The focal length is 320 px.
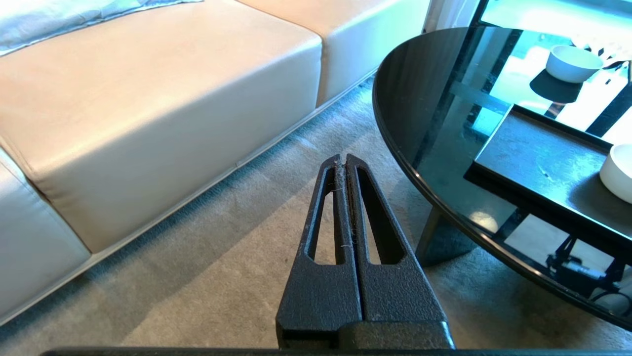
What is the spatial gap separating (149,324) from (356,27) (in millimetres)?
1036

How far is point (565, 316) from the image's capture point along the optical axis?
85.1 centimetres

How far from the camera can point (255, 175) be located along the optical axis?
1.130m

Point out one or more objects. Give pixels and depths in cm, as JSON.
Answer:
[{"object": "tray", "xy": [538, 158], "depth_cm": 56.5}, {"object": "smaller white bowl", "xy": [572, 63], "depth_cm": 80.1}]

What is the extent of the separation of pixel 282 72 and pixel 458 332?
0.809 meters

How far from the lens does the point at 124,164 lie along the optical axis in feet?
2.046

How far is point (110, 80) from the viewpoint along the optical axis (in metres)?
0.674

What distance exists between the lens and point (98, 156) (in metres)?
0.576

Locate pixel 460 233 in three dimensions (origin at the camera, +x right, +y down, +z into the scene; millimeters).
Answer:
(367, 124, 831)

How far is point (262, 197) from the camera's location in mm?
1063

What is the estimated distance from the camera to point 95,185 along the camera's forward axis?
0.597 meters

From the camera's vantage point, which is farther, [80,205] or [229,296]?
[229,296]

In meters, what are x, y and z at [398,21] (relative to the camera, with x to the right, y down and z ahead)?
(0.325, -0.659, 1.293)

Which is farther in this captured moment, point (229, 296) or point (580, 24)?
point (580, 24)

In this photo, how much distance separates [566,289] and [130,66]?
34.89 inches

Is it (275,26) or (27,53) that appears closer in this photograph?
(27,53)

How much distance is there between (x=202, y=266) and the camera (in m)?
0.870

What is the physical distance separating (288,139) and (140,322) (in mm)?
783
